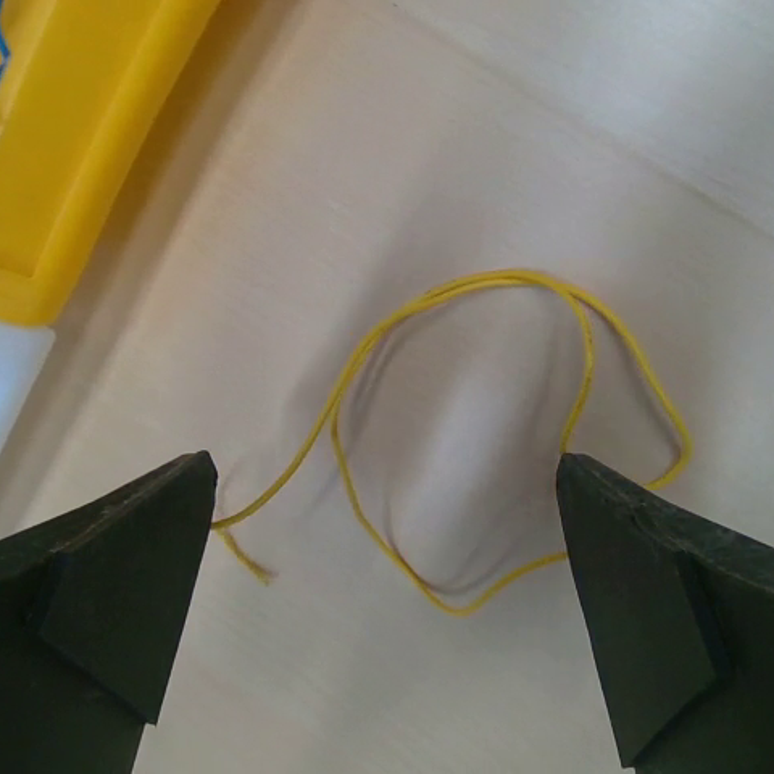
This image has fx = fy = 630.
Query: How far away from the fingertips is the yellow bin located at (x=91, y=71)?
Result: Looks like 10.6 cm.
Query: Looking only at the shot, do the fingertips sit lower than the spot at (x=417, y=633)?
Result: No.
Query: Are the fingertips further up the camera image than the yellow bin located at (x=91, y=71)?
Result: No.
